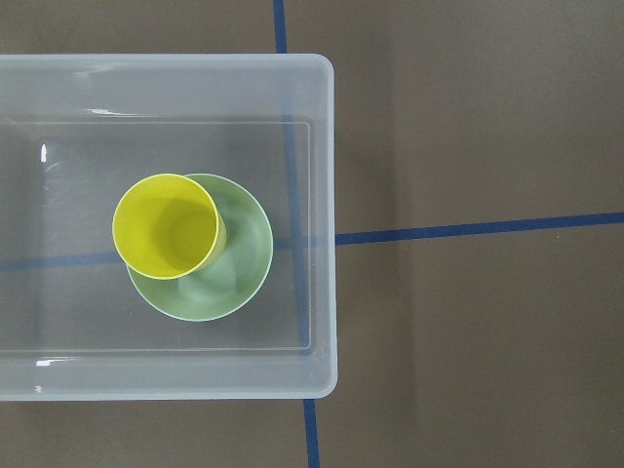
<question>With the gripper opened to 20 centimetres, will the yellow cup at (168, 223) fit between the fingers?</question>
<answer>Yes.</answer>
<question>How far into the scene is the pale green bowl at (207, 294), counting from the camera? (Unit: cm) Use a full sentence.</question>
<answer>The distance between the lens and the pale green bowl at (207, 294) is 41 centimetres.</answer>
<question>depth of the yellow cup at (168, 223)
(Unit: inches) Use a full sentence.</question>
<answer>The range from the camera to the yellow cup at (168, 223) is 16 inches.</answer>
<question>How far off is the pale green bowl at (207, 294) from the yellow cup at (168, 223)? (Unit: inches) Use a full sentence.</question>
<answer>The Euclidean distance from the yellow cup at (168, 223) to the pale green bowl at (207, 294) measures 3 inches.</answer>
